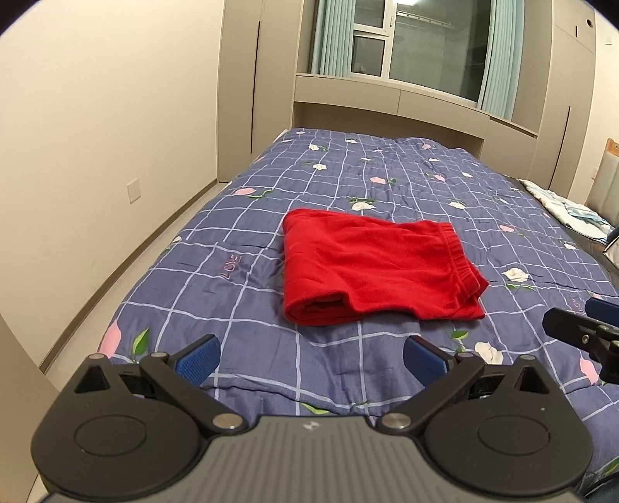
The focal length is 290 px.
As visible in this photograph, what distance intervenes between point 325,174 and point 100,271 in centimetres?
96.7

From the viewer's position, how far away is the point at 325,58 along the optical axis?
5.746 feet

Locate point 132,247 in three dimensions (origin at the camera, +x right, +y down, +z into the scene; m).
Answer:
(-0.838, -0.092, 1.143)

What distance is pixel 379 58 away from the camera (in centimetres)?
188.6

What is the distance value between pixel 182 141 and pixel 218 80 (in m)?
0.59

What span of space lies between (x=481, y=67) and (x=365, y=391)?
9.634 ft

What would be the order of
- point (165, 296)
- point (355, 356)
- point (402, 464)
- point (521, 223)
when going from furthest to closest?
1. point (521, 223)
2. point (165, 296)
3. point (355, 356)
4. point (402, 464)

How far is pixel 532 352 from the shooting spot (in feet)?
0.85

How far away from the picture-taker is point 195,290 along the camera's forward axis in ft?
0.97

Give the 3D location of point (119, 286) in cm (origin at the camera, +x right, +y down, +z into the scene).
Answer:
(-82.9, 7.9, 103.0)

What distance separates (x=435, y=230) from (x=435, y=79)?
2493 mm

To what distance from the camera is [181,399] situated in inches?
2.58

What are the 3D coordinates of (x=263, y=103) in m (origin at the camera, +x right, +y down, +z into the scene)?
(-0.325, -1.080, 1.648)

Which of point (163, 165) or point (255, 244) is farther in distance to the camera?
point (163, 165)

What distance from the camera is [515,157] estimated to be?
1.59 meters

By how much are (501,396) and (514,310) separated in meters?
0.35

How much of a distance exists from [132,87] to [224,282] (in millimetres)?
1164

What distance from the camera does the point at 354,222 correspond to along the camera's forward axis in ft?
1.25

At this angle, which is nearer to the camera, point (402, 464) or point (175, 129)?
point (402, 464)

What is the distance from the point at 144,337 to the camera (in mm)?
230

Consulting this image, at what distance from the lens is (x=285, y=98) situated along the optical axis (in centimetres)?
162.2

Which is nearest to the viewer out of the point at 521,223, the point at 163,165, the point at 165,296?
the point at 165,296

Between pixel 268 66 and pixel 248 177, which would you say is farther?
pixel 268 66
